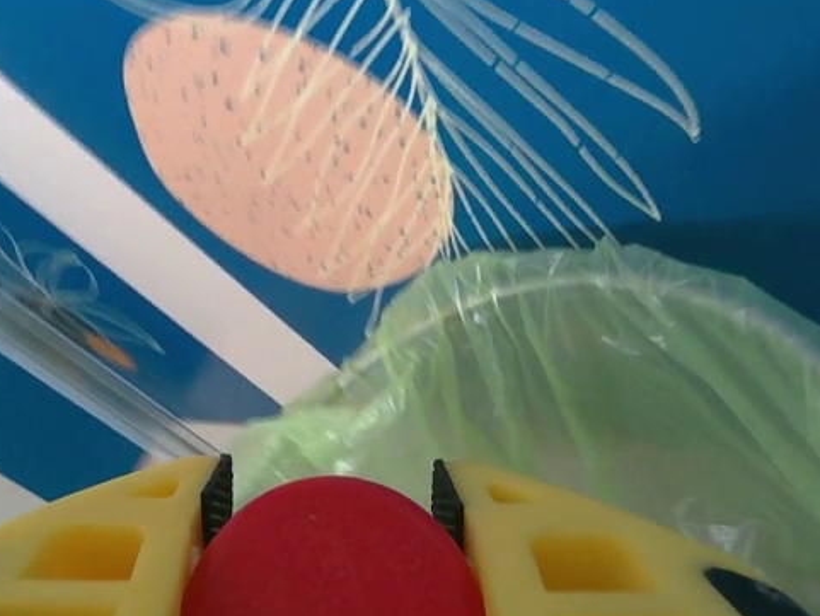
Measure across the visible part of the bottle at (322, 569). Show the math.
True size ≈ 2.8 cm
Edges: (196, 569), (471, 569)
Size in pixels = 471 - 196 = 275 px
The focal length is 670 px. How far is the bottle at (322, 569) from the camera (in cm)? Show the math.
Distance = focal length * true size / size in pixels = 670 * 2.8 / 275 = 6.8 cm
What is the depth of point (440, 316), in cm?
27.6
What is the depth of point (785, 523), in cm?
26.0
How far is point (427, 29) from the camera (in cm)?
21.9
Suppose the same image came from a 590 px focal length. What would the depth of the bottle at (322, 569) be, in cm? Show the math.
Distance = focal length * true size / size in pixels = 590 * 2.8 / 275 = 6.0 cm
